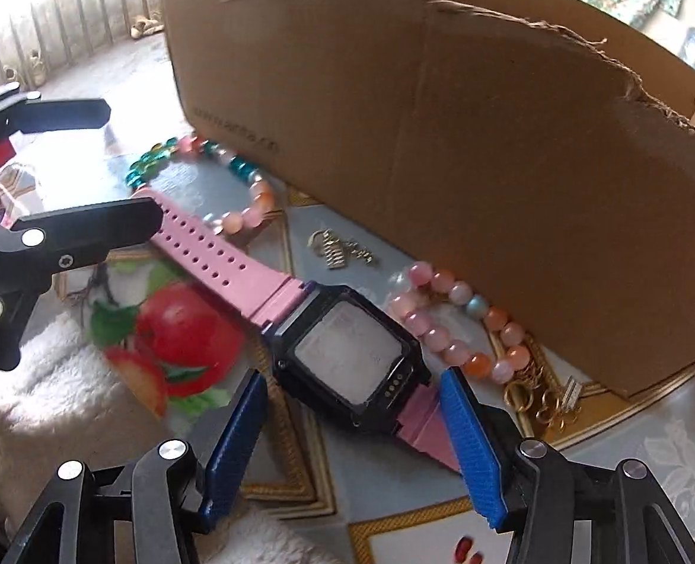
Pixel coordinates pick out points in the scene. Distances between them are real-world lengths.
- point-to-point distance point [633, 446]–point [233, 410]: 0.134m
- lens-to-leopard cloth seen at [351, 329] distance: Not in the image
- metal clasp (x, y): [339, 248]
